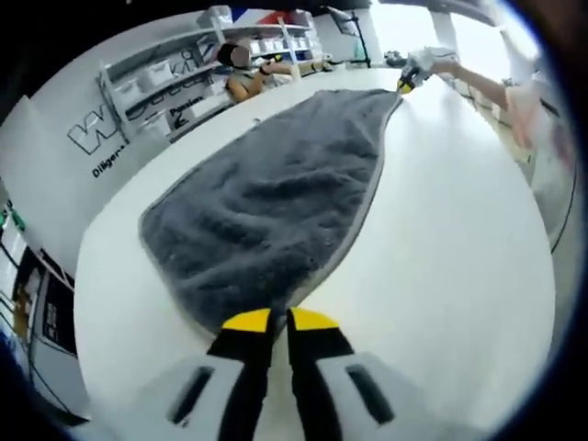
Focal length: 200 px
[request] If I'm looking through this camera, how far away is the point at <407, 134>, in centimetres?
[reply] 25.4 centimetres
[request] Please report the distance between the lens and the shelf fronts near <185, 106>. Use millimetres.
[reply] 2304 millimetres
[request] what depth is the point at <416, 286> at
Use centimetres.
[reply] 11.1 centimetres
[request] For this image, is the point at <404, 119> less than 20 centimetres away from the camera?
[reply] no
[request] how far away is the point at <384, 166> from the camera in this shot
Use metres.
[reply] 0.210 metres
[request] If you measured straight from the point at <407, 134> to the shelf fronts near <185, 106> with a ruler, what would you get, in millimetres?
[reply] 3198 millimetres
